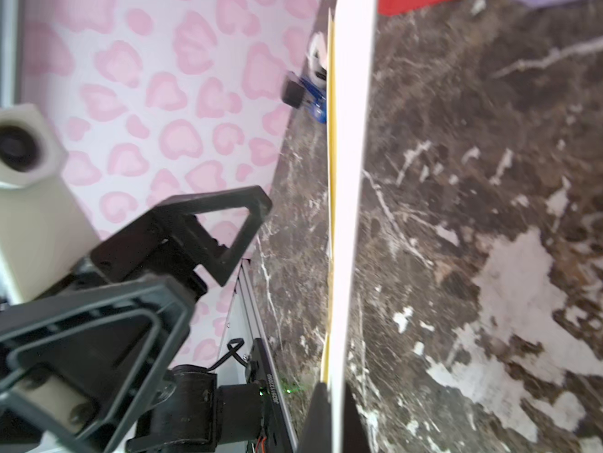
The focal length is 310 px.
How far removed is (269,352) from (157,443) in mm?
172

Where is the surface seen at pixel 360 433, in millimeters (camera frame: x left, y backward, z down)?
(-14, -71, 45)

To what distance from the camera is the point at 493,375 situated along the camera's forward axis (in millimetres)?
158

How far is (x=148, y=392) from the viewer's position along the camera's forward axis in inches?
4.63

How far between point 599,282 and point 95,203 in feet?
2.200

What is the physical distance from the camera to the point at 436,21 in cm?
24.0

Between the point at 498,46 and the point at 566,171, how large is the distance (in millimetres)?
93

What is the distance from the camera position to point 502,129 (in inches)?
6.83

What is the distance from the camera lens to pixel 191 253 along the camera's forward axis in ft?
0.659

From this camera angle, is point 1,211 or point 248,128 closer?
point 1,211

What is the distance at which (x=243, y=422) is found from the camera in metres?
0.390

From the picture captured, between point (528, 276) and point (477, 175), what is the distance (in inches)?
2.58

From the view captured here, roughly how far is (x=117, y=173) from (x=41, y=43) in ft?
0.626

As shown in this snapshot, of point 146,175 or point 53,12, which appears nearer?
point 53,12

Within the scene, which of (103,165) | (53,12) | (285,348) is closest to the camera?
(285,348)

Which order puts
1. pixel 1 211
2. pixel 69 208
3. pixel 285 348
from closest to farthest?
pixel 1 211 → pixel 69 208 → pixel 285 348

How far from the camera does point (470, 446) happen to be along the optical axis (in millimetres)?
164

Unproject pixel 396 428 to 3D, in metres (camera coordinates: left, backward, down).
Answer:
(-0.069, -0.216, 0.135)

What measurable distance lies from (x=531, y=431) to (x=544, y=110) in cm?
15.2

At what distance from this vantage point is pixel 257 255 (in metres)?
0.600

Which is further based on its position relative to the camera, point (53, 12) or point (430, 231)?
point (53, 12)

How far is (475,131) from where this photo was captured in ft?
0.626

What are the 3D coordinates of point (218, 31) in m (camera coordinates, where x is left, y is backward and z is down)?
(0.136, -0.525, -0.303)
